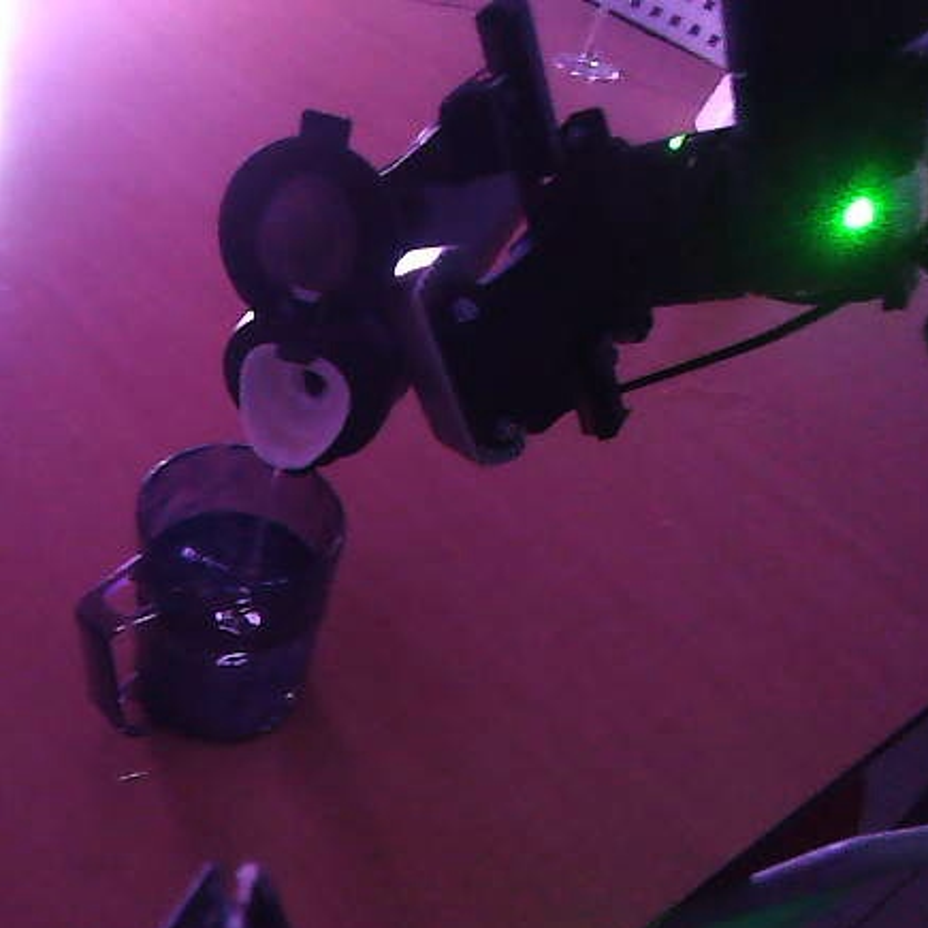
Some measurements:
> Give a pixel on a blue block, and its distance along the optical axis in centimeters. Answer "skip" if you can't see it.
skip
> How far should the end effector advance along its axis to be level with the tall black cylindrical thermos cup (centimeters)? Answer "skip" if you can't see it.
approximately 24.7 centimetres
